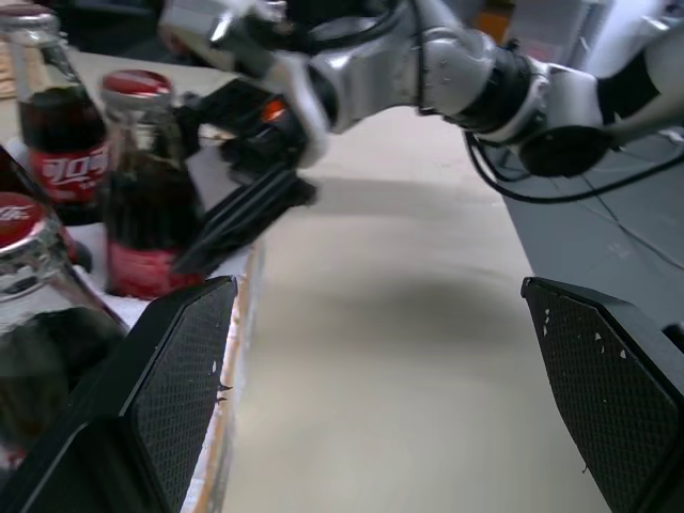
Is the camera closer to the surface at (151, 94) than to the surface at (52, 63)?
yes
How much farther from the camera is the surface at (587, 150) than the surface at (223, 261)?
11.3 centimetres
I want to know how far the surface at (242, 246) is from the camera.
21.3 centimetres
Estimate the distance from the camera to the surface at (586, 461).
7.8 centimetres
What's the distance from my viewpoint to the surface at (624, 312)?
7.3 centimetres
